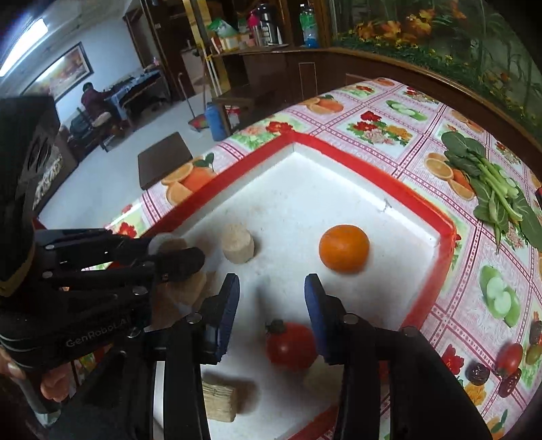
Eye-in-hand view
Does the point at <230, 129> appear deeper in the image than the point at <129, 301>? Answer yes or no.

Yes.

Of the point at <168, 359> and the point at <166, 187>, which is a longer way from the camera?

That's the point at <166, 187>.

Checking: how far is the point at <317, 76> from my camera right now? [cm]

Looks like 103.9 centimetres.

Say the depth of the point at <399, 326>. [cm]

It's roughly 11.7 centimetres from the lens.

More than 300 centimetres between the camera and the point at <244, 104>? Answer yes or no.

No.

